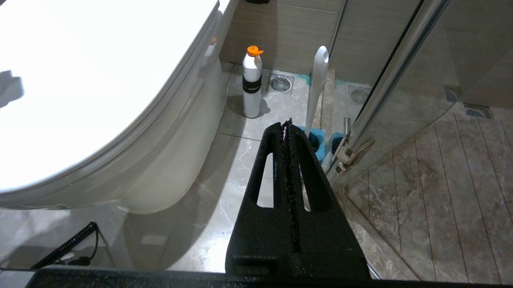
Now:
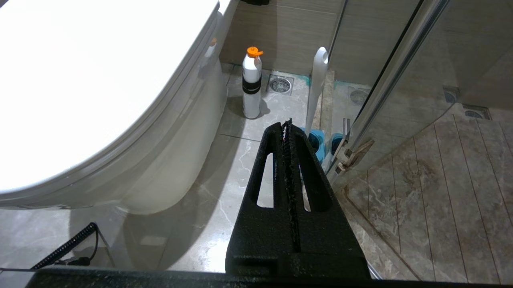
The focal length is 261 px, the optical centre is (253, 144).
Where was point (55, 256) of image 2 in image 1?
[55, 255]
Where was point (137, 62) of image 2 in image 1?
[137, 61]
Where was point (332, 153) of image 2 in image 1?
[333, 153]
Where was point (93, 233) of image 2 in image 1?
[93, 233]
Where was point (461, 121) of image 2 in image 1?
[461, 120]
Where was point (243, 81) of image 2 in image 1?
[244, 80]
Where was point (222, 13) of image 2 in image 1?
[222, 11]
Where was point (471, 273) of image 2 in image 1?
[472, 272]
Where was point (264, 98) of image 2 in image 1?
[265, 97]
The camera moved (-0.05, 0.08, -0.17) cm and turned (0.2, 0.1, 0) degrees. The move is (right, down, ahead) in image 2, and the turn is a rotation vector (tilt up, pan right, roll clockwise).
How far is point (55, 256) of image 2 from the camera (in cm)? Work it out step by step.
Match in image 1: (55, 255)
Lens distortion: small
Without the rotation = (55, 255) rotated by (-0.2, -0.1, 0) degrees = (54, 256)
Disparity in x = 54 - 55 = -1 px, too small to triangulate
Depth by eye ≈ 64.4 cm
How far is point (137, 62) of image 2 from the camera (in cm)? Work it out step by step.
Match in image 1: (137, 61)
Lens distortion: small
Without the rotation = (137, 61) rotated by (-0.2, -0.1, 0) degrees = (137, 62)
Disparity in x = 137 - 137 = 0 px, too small to triangulate
Depth by eye ≈ 42.1 cm
